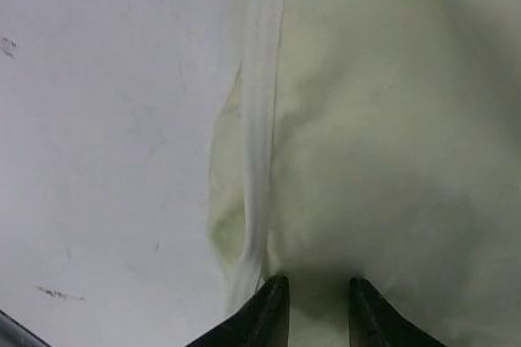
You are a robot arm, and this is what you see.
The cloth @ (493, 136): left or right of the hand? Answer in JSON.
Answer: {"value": "right"}
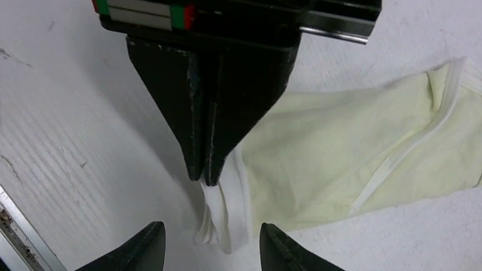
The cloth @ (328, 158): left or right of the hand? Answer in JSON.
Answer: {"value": "right"}
